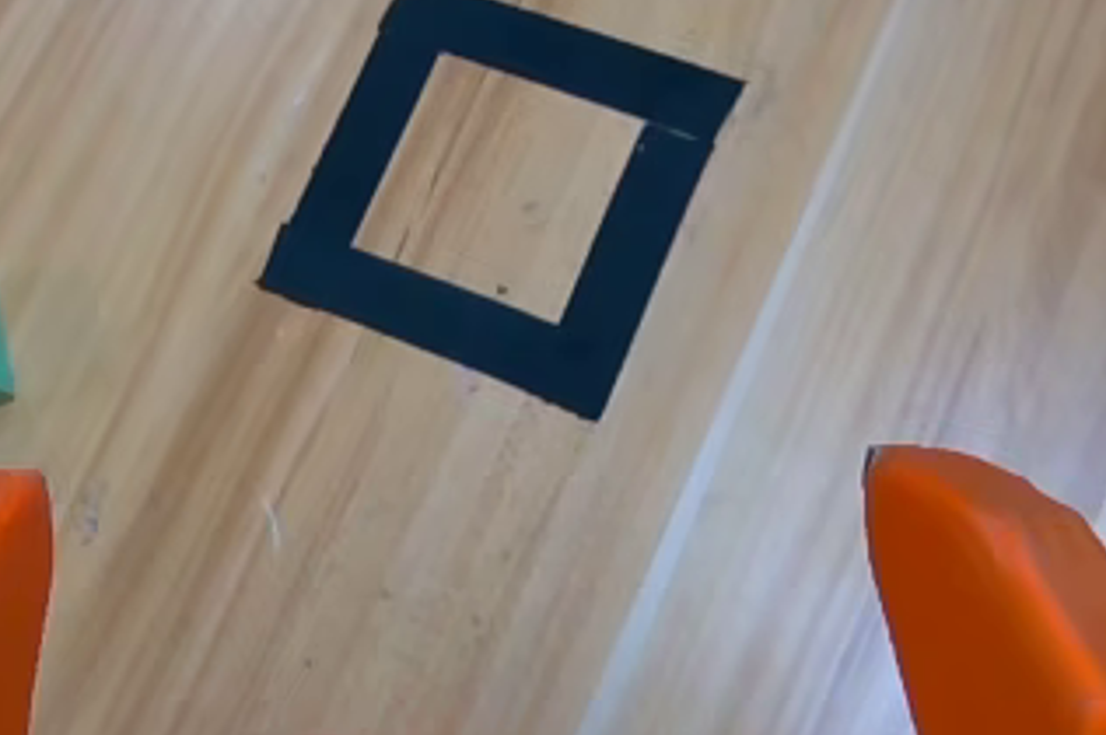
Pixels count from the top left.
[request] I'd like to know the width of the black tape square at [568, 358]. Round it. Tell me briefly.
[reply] The black tape square at [568, 358]: about 10 cm.
